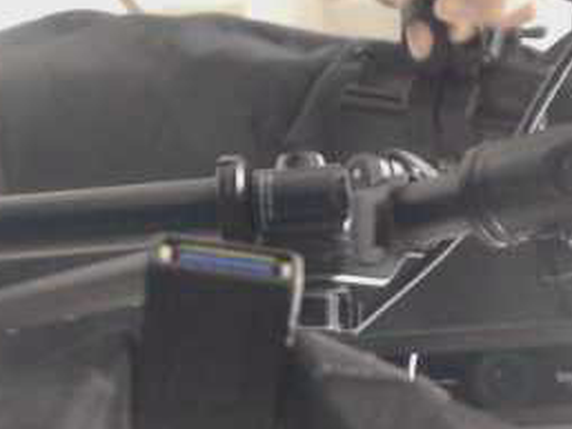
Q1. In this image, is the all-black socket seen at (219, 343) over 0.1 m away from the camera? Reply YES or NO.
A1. YES

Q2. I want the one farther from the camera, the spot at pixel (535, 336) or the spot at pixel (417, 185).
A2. spot at pixel (417, 185)

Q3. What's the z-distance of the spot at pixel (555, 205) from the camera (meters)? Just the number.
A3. 0.525

